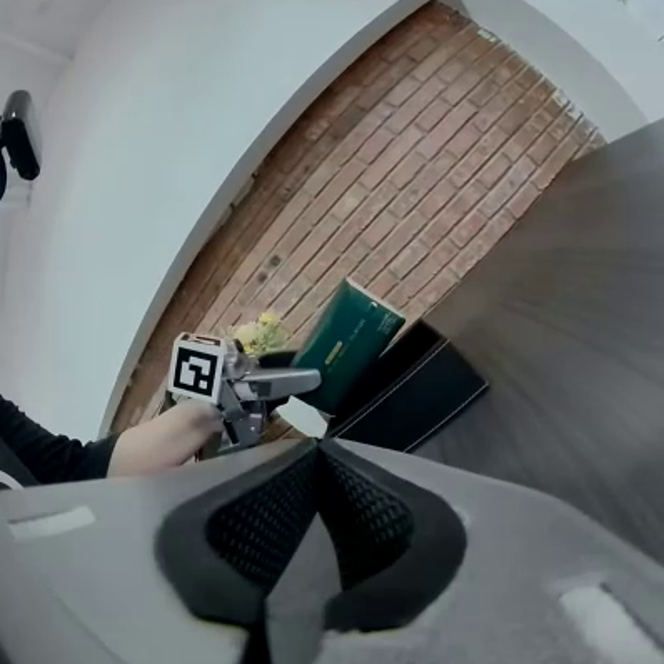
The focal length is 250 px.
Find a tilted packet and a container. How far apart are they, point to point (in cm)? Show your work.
Tilted packet: pixel (347, 336), depth ≈ 28.3 cm
Container: pixel (409, 391), depth ≈ 27.8 cm
Offset across the image ≈ 9.7 cm
Depth offset = 28.3 - 27.8 = 0.5 cm
Straight-line distance = sqrt(offset across the image^2 + depth offset^2) = sqrt(9.7^2 + 0.5^2) = 9.7 cm
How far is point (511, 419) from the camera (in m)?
0.20
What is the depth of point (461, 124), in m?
0.53
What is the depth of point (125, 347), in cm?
85.7
